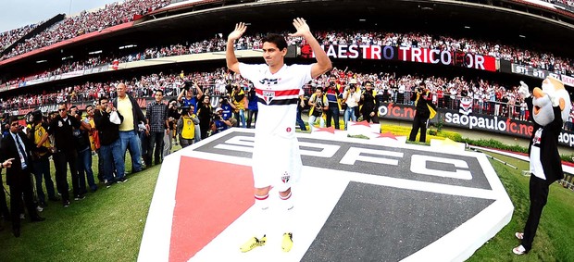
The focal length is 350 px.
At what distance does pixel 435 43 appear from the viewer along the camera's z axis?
29.5m

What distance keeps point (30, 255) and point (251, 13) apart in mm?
31559

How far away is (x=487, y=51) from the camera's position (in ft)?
94.6

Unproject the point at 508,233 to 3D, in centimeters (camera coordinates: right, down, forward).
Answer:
(312, 145, 488)

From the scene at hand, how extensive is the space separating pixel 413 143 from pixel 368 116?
2.48m

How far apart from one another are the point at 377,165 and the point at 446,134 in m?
11.6

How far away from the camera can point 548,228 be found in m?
5.44

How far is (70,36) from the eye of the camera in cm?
4906

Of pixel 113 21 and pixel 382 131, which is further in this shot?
pixel 113 21

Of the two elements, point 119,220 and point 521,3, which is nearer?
point 119,220

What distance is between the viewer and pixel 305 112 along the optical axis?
2280 centimetres

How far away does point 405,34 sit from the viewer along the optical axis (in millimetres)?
31297

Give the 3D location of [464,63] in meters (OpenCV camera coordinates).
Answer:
(13.78, -5.25, 26.95)

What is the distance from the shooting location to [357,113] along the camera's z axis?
42.0ft

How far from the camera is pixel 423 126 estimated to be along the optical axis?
1093 cm

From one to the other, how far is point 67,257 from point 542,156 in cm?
672

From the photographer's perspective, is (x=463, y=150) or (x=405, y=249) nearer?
(x=405, y=249)

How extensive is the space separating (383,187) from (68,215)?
6.02 m

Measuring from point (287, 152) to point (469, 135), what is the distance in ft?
64.4

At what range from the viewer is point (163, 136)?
32.0 feet

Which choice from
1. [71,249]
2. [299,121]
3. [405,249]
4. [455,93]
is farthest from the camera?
[455,93]

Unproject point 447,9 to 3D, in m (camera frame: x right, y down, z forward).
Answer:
(13.41, -10.13, 28.95)

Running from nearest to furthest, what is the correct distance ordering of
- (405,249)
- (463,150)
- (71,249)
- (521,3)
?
(405,249)
(71,249)
(463,150)
(521,3)
